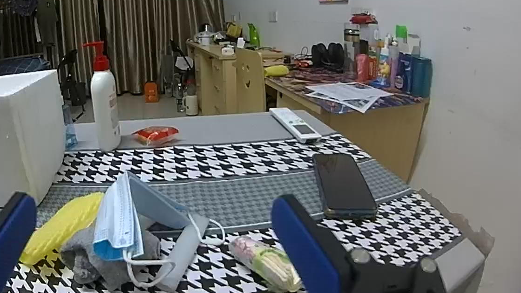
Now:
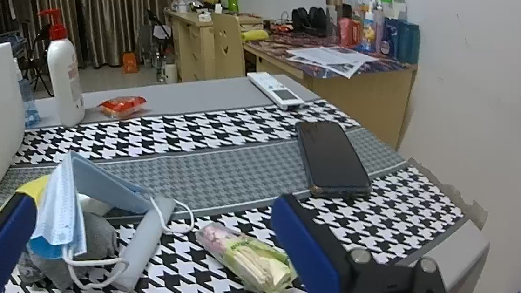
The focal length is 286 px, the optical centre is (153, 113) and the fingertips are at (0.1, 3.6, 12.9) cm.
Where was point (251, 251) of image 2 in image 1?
[276, 256]
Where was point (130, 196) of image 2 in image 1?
[173, 213]
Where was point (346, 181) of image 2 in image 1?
[355, 205]
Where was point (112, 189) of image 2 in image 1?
[159, 206]
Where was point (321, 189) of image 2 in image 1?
[334, 211]
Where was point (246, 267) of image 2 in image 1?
[272, 269]
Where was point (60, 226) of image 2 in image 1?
[120, 233]
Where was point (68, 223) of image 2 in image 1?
[128, 230]
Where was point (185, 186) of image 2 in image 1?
[216, 207]
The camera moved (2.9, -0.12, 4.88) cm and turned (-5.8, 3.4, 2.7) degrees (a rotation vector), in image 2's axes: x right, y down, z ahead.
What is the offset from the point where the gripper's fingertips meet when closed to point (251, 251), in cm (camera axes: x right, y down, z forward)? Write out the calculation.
Match in image 1: (276, 256)
Lens distortion: too large to triangulate
Depth ≈ 18.0 cm
Right of the camera ≈ 7.1 cm
Down from the camera ≈ 9.9 cm
From the fingertips = (right, down, depth) - fingertips = (7.1, 9.9, 18.0) - (0.1, 3.6, 12.9) = (7.0, 6.3, 5.1) cm
Would the fingertips close on that exact spot? no
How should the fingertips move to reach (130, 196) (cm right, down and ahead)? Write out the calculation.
Match in image 1: (173, 213)
Lens distortion: small
Without the rotation = (173, 213) rotated by (5.8, -3.4, -2.7) degrees = (160, 181)
Parallax in x = 160 - 130 = 30 px
Pixels from centre = 160 - 153 = 7 px
Depth = (focal length * move right - pixels from centre * move ahead) / parallax = (286 * 2.9 - 7 * 4.88) / 30 = (829.4 - 34.16) / 30 = 795.24 / 30 = 26.5 cm
Right of the camera ≈ -2.1 cm
Down from the camera ≈ 7.9 cm
From the fingertips = (right, down, depth) - fingertips = (-2.1, 7.9, 26.5) - (0.1, 3.6, 12.9) = (-2.2, 4.3, 13.6) cm
Would the fingertips close on that exact spot? no
